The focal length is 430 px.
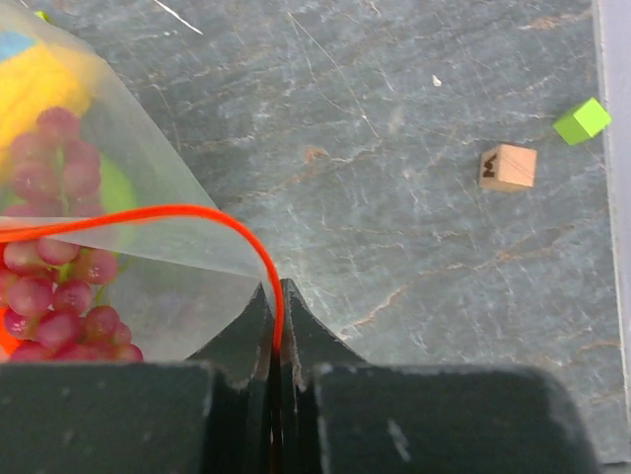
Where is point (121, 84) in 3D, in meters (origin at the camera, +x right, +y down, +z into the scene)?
(-0.154, -0.121, 0.327)

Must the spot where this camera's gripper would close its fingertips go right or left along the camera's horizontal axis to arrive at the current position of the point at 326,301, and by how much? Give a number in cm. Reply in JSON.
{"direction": "right", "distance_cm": 2.2}

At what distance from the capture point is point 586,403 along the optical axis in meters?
0.373

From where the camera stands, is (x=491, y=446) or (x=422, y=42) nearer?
(x=491, y=446)

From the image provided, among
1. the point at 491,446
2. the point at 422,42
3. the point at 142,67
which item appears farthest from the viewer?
the point at 422,42

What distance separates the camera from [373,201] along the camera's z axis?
354 mm

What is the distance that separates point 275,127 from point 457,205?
16.5cm

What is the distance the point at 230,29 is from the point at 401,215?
208 mm

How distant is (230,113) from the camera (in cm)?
34.0

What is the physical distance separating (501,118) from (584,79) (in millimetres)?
87

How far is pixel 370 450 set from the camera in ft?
0.100

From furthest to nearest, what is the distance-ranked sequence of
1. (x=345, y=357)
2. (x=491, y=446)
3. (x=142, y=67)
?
(x=142, y=67), (x=345, y=357), (x=491, y=446)

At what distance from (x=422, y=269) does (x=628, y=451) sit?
0.765ft

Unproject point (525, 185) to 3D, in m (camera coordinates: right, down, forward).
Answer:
(0.163, -0.040, 0.344)

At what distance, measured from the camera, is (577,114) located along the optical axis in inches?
14.21

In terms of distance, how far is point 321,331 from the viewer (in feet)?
0.319

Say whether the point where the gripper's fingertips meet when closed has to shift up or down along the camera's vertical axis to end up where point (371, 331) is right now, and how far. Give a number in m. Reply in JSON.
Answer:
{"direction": "down", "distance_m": 0.059}

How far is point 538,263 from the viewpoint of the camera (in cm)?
37.4

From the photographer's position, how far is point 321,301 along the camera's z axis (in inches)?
13.48

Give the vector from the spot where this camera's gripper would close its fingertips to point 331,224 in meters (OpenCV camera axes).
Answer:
(0.026, -0.027, 0.199)

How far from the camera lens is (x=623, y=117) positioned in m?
0.396

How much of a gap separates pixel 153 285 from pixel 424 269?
0.221 m

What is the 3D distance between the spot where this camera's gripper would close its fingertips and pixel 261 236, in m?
0.192

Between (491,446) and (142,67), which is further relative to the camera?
(142,67)

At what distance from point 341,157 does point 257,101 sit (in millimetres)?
82

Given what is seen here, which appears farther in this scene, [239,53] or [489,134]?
[489,134]

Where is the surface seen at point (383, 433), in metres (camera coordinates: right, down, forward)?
(0.005, 0.014, 0.031)
